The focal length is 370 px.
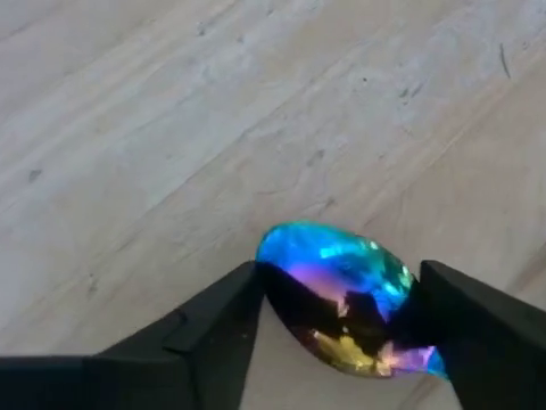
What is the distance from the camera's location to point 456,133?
0.371ft

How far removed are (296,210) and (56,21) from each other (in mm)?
84

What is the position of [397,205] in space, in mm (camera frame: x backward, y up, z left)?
(-111, 0, -38)

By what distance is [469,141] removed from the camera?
0.372 ft

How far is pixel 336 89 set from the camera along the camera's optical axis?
0.11 meters

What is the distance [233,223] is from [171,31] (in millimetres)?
58

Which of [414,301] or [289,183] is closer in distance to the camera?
[414,301]

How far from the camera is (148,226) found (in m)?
0.10

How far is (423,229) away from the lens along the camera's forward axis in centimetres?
11.1

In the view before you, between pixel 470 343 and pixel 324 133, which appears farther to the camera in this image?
pixel 324 133

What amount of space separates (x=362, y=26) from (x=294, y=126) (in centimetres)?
3.9

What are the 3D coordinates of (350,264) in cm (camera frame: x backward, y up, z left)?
(-8.8, -1.4, -1.9)

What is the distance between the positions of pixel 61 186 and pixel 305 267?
6.9cm

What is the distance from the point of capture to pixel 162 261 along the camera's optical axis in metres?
0.10

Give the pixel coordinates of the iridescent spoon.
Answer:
(348, 298)

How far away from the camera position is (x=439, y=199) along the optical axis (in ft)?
0.37

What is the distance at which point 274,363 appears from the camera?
106mm
